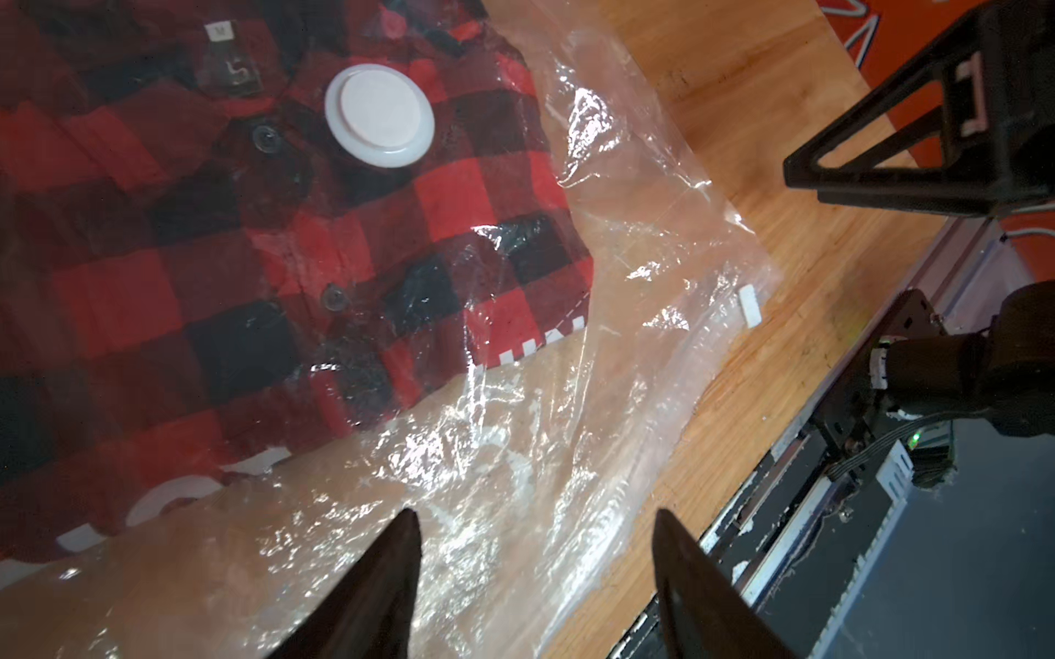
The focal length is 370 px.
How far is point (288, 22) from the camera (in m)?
0.186
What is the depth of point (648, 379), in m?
0.269
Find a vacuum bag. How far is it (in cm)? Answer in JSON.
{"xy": [513, 411], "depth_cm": 23.5}
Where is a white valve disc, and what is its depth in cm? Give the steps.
Position in the image: (380, 117)
Edges: (357, 159), (401, 72)
Size in the image = sqrt((401 - 357)^2 + (159 - 72)^2) = 97 px
Physical size ≈ 4.9 cm
Distance from the camera = focal length * physical size / size in the image = 370 * 4.9 / 97 = 18.7 cm
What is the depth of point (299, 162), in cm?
17.9
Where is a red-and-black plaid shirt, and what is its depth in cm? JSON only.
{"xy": [171, 257], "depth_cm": 15.9}
